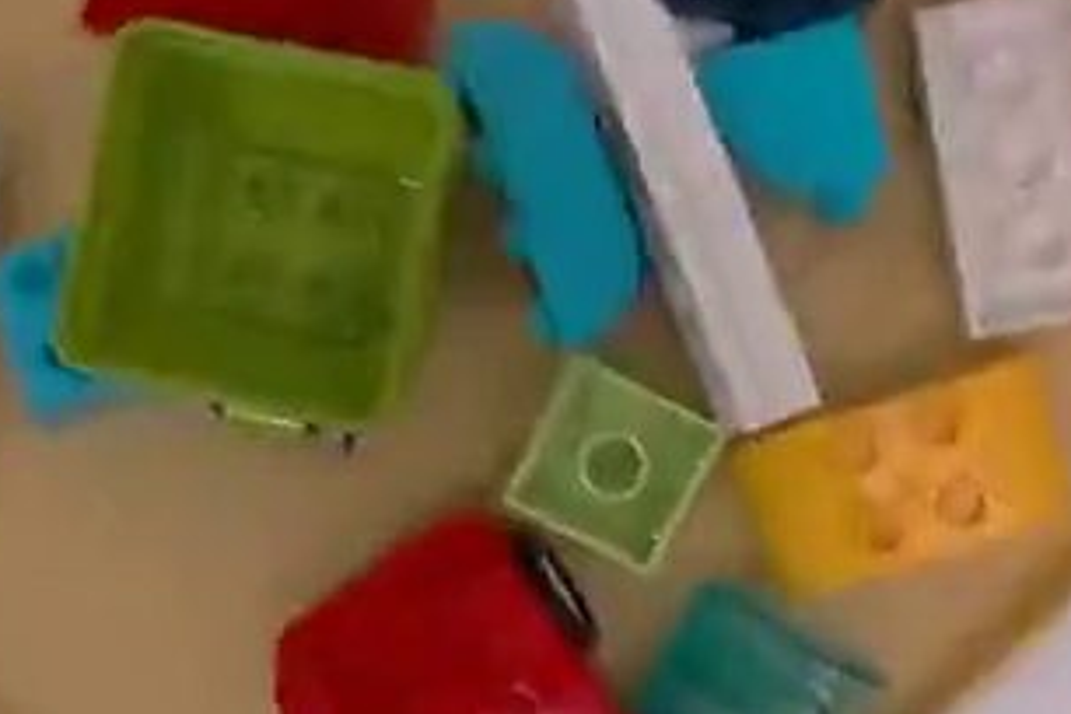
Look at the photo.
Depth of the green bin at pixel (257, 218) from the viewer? About 27.0 centimeters.
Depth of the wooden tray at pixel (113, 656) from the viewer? About 29.6 centimeters.
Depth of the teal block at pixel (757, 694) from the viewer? About 27.0 centimeters.
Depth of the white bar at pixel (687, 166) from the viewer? About 24.0 centimeters.
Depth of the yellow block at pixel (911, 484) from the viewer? About 26.0 centimeters.
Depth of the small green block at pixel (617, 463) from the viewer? About 26.4 centimeters.
